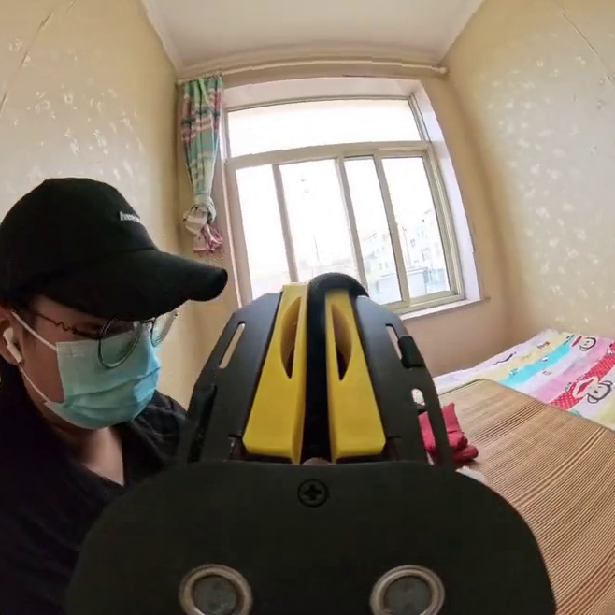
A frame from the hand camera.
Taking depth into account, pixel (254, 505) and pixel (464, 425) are 3 ft apart.
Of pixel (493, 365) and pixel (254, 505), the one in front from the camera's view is pixel (254, 505).
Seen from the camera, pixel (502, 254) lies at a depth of 5 ft.
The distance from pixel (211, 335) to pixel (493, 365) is 5 ft.
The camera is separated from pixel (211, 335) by 5 ft.
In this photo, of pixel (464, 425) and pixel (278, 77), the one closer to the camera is pixel (464, 425).
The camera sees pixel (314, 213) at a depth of 6 ft.
